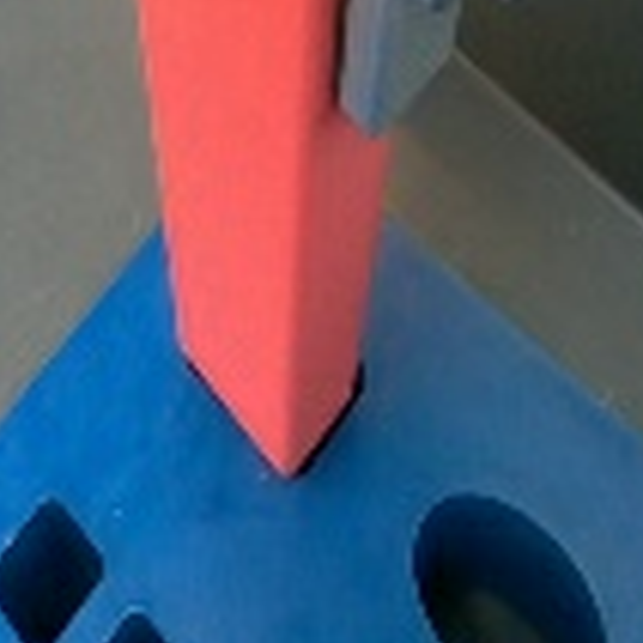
Operator: So how far is the spot at (433, 512) from the spot at (178, 197)? (Unit: cm) Roughly is fine. Just the number.
Robot: 9
Operator: At what distance from the camera does the spot at (178, 197) appear? (Unit: cm) Roughly is fine. Just the number.
Robot: 18
Operator: Report the depth value at the spot at (269, 373). (Unit: cm) Roughly is fine. Just the number.
Robot: 20
Operator: Estimate the camera's range to the spot at (75, 585). (Unit: cm) Roughly is fine. Just the number.
Robot: 27
Operator: How far from the camera would you say the spot at (621, 160) is? (Unit: cm) Roughly is fine. Just the number.
Robot: 32
